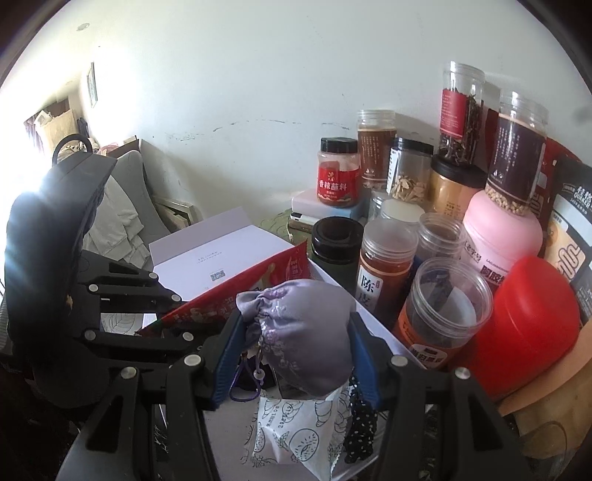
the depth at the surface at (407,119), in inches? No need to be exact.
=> 11in
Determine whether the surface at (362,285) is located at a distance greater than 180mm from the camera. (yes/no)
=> yes
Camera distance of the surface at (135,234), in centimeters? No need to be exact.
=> 72cm
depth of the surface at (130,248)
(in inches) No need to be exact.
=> 28in
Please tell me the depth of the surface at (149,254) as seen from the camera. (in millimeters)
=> 755mm
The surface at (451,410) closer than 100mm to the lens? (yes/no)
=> yes
